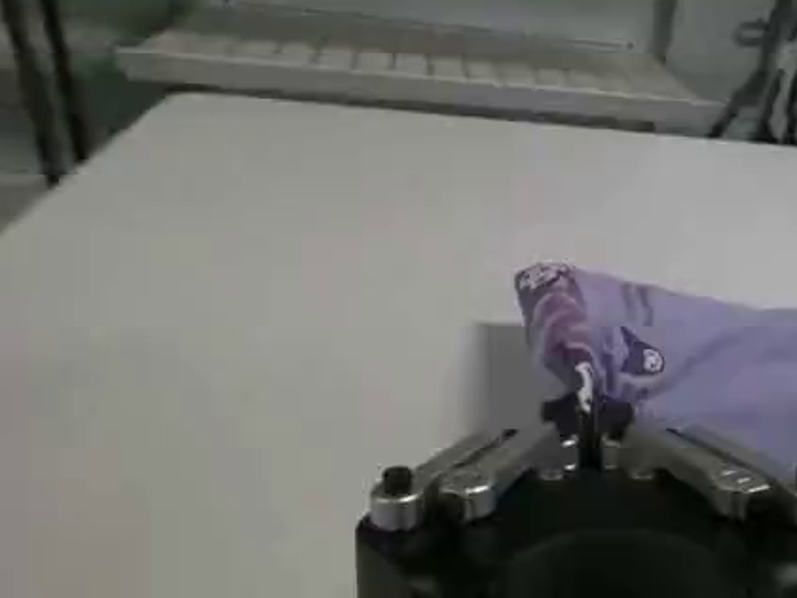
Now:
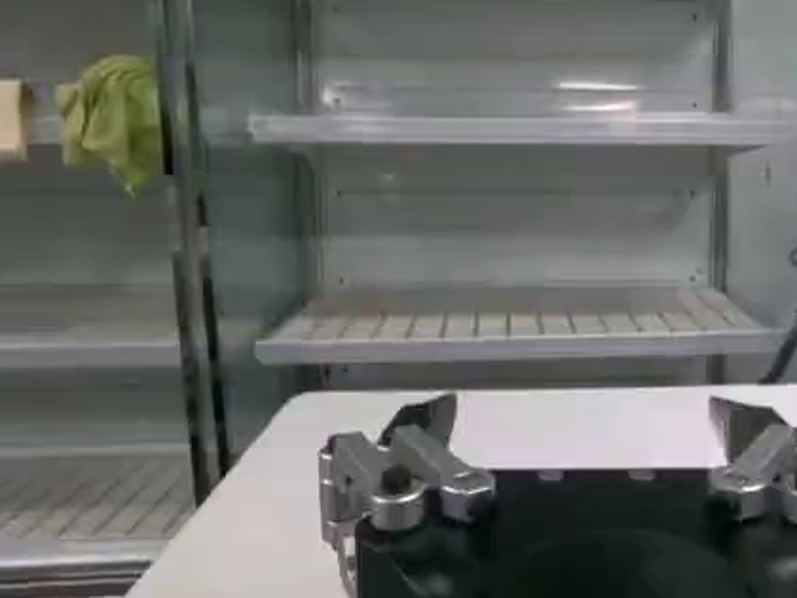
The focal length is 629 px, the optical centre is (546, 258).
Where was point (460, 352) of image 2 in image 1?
[369, 86]
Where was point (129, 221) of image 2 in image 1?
out of view
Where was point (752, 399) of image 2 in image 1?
[703, 151]
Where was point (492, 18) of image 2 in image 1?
out of view
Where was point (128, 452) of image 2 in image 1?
out of view
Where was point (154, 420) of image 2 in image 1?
out of view
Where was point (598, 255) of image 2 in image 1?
[532, 5]
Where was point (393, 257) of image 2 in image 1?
out of view
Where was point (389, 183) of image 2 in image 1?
out of view
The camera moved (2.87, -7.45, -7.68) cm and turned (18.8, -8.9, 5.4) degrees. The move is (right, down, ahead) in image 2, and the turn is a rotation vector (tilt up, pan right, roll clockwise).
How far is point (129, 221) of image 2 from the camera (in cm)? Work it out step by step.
Same point in image 1: out of view, so can't triangulate
Estimated depth ≈ 133.9 cm
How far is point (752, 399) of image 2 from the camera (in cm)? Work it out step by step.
Same point in image 1: (703, 151)
Lens distortion: small
With the camera's turn undone = (703, 151) rotated by (-18.8, 8.9, -5.4) degrees = (810, 339)
Parallax in y = 339 - 399 = -60 px
Pixels from centre = 339 - 258 = 81 px
Depth = (focal length × move down - pixels from centre × move ahead) / parallax = (629 × (-7.45) - 81 × (-7.68)) / (-60) = (-4686.05 - (-622.08)) / (-60) = -4063.97 / (-60) = 67.7 cm
